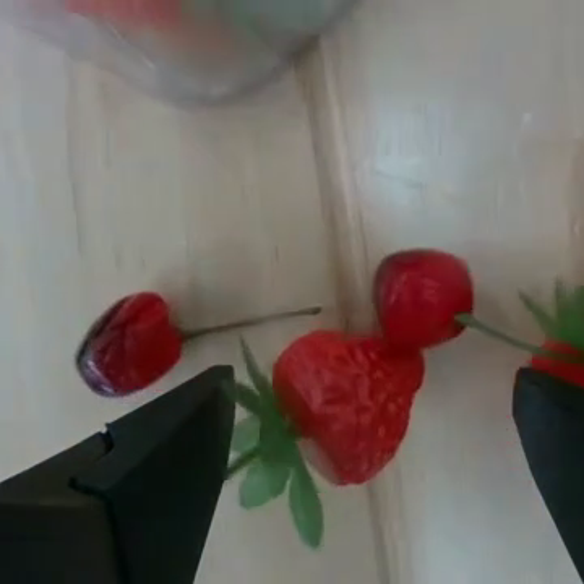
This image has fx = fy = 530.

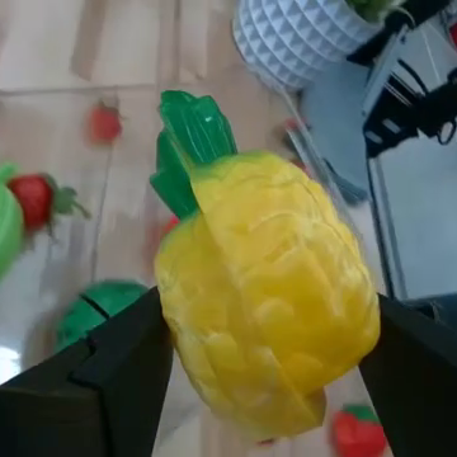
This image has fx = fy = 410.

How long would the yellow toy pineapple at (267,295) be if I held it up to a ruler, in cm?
7.5 cm
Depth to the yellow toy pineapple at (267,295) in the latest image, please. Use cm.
7.4 cm
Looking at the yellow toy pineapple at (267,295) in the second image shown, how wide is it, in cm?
4.0 cm
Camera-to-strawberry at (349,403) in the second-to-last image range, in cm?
10.8 cm
